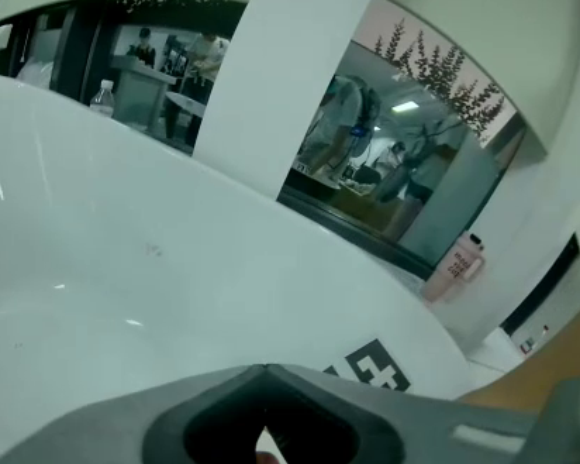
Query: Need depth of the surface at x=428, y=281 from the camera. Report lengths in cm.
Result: 70.5cm
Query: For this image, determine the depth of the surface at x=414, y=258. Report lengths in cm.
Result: 84.5cm
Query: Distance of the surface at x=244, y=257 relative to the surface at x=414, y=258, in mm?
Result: 750mm
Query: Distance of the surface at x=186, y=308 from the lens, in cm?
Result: 46.5cm
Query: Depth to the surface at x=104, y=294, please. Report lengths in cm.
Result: 41.9cm
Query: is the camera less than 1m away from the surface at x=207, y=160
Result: yes
